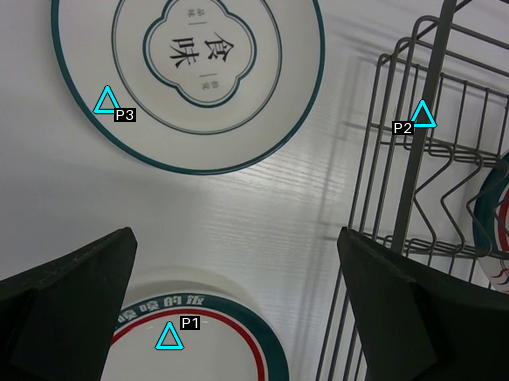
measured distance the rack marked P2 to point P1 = 0.25 m.
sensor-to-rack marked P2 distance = 0.22 m.
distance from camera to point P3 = 0.25 m.
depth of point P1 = 0.28 m.
